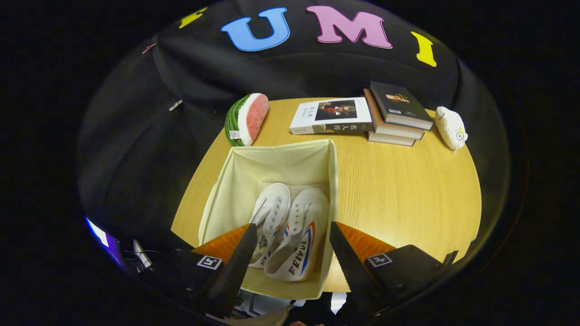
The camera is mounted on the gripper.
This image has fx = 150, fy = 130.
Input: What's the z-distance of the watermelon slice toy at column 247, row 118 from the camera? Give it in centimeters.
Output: 45.8
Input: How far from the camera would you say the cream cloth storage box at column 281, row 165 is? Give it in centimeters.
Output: 28.4
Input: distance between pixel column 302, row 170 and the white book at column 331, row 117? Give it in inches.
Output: 9.9
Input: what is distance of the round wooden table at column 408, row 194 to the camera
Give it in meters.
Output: 0.291
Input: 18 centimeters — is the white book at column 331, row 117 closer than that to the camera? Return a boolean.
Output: false
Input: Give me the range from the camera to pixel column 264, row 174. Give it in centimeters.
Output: 32.5
